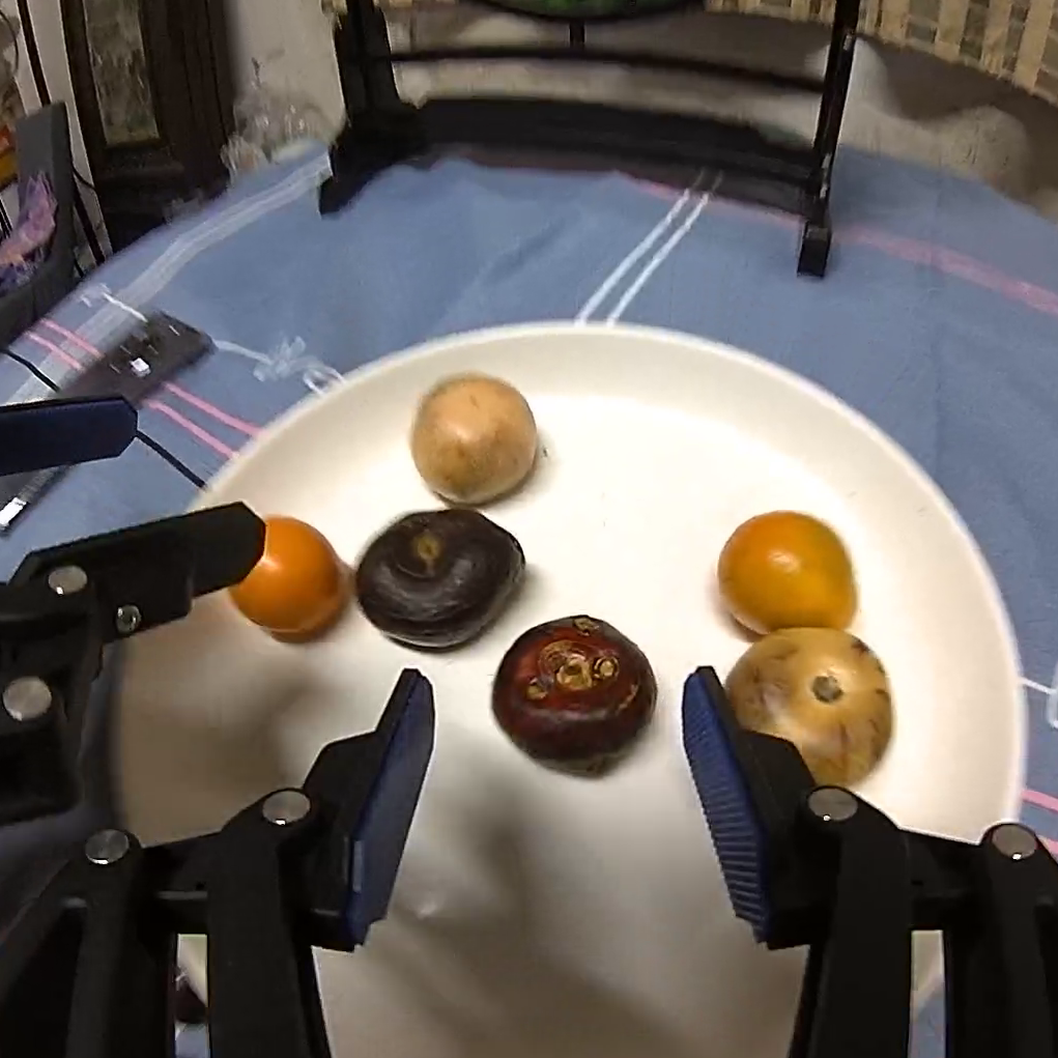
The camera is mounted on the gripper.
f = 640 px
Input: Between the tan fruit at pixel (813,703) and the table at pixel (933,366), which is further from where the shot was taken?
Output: the table
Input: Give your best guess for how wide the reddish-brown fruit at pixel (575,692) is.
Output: 4.0 cm
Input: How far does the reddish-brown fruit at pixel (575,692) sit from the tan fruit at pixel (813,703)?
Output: 5.7 cm
